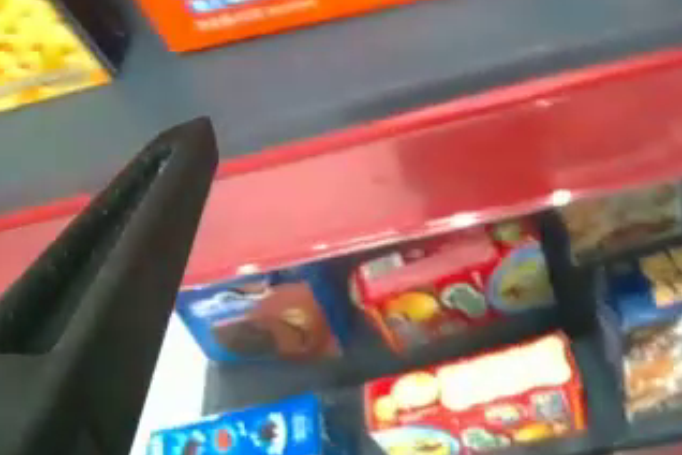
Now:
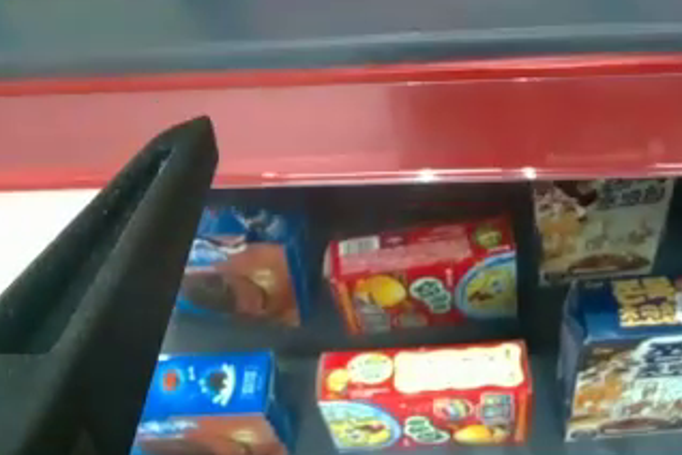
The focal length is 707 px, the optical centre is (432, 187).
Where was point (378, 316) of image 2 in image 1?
[416, 331]
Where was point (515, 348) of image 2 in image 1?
[557, 342]
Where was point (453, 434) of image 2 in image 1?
[513, 437]
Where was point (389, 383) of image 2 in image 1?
[437, 402]
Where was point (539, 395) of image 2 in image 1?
[591, 382]
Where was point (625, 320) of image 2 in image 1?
[659, 298]
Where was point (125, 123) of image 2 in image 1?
hidden
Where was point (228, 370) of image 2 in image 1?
[277, 419]
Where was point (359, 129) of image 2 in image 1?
[324, 203]
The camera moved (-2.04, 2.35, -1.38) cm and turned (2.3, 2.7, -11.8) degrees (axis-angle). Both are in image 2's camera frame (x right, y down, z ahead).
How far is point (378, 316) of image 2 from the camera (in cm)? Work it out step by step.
Same point in image 1: (416, 331)
Lens distortion: small
Without the rotation = (416, 331) rotated by (-2.3, -2.7, 11.8) degrees = (350, 351)
Shift in y = 351 - 316 = 35 px
Pixels from centre = 351 - 187 = 164 px
Depth = (focal length * move down - pixels from centre * move ahead) / shift = (707 * 2.35 - 164 * (-1.38)) / 35 = (1661.45 - (-226.32)) / 35 = 1887.77 / 35 = 53.9 cm
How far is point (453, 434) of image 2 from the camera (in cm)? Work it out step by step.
Same point in image 1: (513, 437)
Lens distortion: small
Without the rotation = (513, 437) rotated by (-2.3, -2.7, 11.8) degrees = (424, 477)
Shift in y = 477 - 434 = 43 px
Pixels from centre = 477 - 187 = 290 px
Depth = (focal length * move down - pixels from centre * move ahead) / shift = (707 * 2.35 - 290 * (-1.38)) / 43 = (1661.45 - (-400.2)) / 43 = 2061.65 / 43 = 47.9 cm
